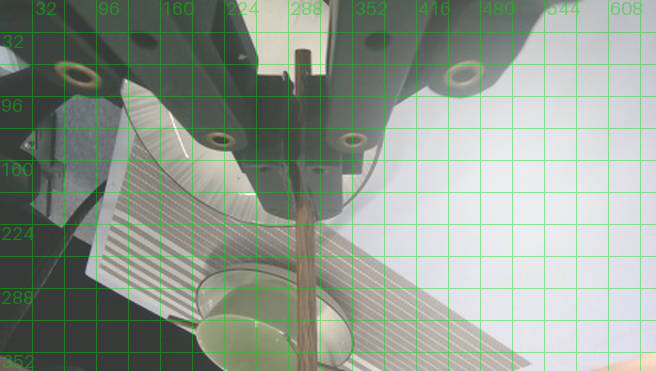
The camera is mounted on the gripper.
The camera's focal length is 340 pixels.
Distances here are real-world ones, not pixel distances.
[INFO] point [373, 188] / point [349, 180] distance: 0.044m
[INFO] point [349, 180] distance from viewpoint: 0.235m
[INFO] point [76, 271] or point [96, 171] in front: point [76, 271]
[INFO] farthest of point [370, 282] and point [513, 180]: point [370, 282]
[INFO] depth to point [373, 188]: 0.272m
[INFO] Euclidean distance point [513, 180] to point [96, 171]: 1.645m
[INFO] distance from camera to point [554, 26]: 0.183m
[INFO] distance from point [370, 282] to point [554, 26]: 0.252m
